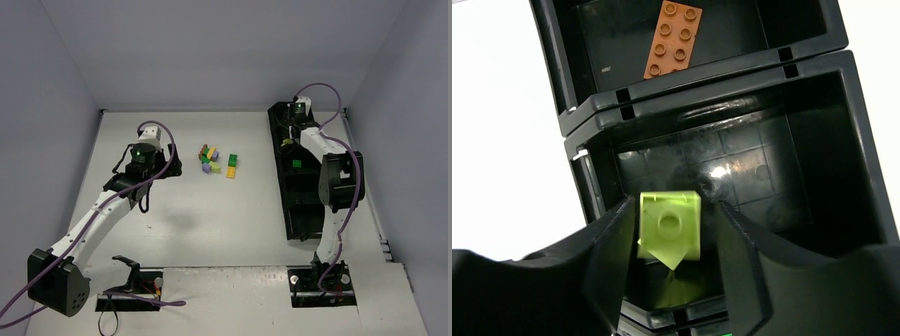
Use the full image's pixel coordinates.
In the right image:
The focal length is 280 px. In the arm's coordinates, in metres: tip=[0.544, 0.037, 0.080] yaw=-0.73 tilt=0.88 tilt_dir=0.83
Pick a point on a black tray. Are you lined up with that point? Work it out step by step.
Black tray: at (697, 88)
Where the gripper would land if it went straight down: (674, 198)
Error right in the image ≈ 0.013 m
Error up in the image ≈ 0.062 m
Image right, in the arm's axes = (cos(yaw), sin(yaw)) = (cos(-0.73), sin(-0.73)) = (0.745, -0.667)
Image up, in the arm's axes = (-sin(yaw), cos(yaw)) = (0.667, 0.745)
Move = error right · image right + error up · image up = 0.013 · (0.745, -0.667) + 0.062 · (0.667, 0.745) = (0.051, 0.038) m
New position = tip + move = (0.544, 0.037) + (0.051, 0.038) = (0.595, 0.075) m
Distance to move = √(0.051² + 0.038²) = 0.064 m
Lined up (within 0.02 m)? 0.064 ≥ 0.02, so no
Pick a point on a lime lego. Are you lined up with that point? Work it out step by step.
Lime lego: at (669, 227)
Where the gripper would land if it went straight down: (674, 198)
Error right in the image ≈ -0.003 m
Error up in the image ≈ -0.020 m
Image right, in the arm's axes = (cos(yaw), sin(yaw)) = (cos(-0.73), sin(-0.73)) = (0.745, -0.667)
Image up, in the arm's axes = (-sin(yaw), cos(yaw)) = (0.667, 0.745)
Move = error right · image right + error up · image up = -0.003 · (0.745, -0.667) + (-0.020) · (0.667, 0.745) = (-0.016, -0.013) m
New position = tip + move = (0.544, 0.037) + (-0.016, -0.013) = (0.528, 0.024) m
Distance to move = √((-0.016)² + (-0.013)²) = 0.021 m
Lined up (within 0.02 m)? 0.021 ≥ 0.02, so no
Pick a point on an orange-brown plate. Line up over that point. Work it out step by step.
Orange-brown plate: at (673, 39)
Where the gripper would land if it went straight down: (674, 198)
Error right in the image ≈ 0.000 m
Error up in the image ≈ 0.120 m
Image right, in the arm's axes = (cos(yaw), sin(yaw)) = (cos(-0.73), sin(-0.73)) = (0.745, -0.667)
Image up, in the arm's axes = (-sin(yaw), cos(yaw)) = (0.667, 0.745)
Move = error right · image right + error up · image up = 0.000 · (0.745, -0.667) + 0.120 · (0.667, 0.745) = (0.080, 0.089) m
New position = tip + move = (0.544, 0.037) + (0.080, 0.089) = (0.624, 0.126) m
Distance to move = √(0.080² + 0.089²) = 0.120 m
Lined up before moving (within 0.02 m)? 0.120 ≥ 0.02, so no
